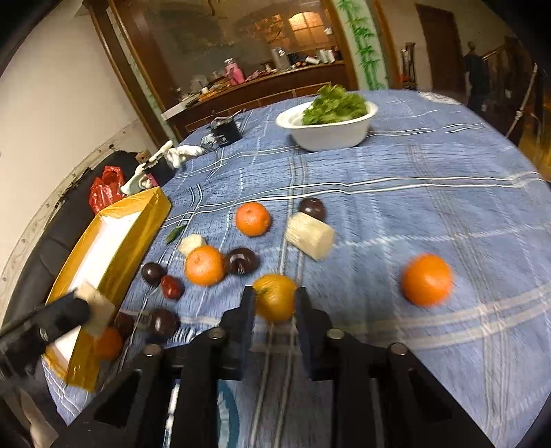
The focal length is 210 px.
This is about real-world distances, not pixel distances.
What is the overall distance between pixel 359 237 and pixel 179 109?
55.96 inches

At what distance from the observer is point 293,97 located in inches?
37.54

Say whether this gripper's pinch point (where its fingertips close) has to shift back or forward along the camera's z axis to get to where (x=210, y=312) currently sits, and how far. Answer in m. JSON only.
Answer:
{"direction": "forward", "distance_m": 0.033}

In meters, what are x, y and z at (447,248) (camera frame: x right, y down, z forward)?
(0.140, 0.008, 0.126)

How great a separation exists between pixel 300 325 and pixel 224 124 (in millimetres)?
432

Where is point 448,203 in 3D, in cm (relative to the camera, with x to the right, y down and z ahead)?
(17.2, -3.4, 15.1)

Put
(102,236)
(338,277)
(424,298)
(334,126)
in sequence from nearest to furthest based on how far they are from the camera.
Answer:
1. (424,298)
2. (338,277)
3. (334,126)
4. (102,236)

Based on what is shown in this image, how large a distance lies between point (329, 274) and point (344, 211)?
0.068m

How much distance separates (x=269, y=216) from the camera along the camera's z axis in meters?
0.201

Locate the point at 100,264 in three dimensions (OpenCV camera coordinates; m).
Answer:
(-0.312, 0.049, 0.287)

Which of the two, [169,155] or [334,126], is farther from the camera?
[169,155]

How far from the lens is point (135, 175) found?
0.408 metres

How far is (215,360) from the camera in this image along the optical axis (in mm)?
65

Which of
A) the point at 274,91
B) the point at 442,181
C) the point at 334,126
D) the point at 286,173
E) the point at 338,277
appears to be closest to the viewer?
the point at 338,277

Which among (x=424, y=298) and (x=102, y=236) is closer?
(x=424, y=298)

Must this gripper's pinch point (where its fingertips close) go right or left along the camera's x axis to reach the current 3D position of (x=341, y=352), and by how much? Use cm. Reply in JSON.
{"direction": "right", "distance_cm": 2.6}

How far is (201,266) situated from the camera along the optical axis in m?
0.166

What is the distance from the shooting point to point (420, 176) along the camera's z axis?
0.608ft

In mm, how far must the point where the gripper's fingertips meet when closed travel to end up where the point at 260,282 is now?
14

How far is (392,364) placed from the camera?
61mm

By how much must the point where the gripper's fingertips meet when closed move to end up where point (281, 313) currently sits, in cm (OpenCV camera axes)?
(0.5, 1.2, 0.0)

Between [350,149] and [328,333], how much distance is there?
231mm

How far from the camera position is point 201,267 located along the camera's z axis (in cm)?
16.6

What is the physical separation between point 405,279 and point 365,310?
3.4cm

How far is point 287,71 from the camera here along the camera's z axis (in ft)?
2.799

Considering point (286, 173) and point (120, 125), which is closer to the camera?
point (286, 173)

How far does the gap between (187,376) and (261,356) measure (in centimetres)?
8.5
